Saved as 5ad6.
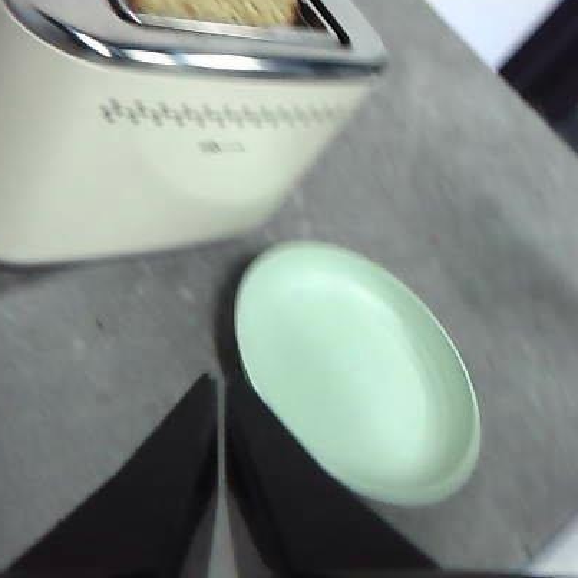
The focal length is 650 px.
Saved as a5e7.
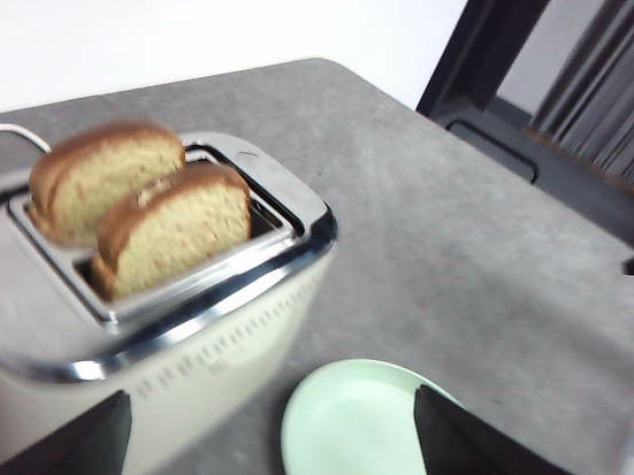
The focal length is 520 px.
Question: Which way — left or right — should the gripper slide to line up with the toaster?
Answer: left

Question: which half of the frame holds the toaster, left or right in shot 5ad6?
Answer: left

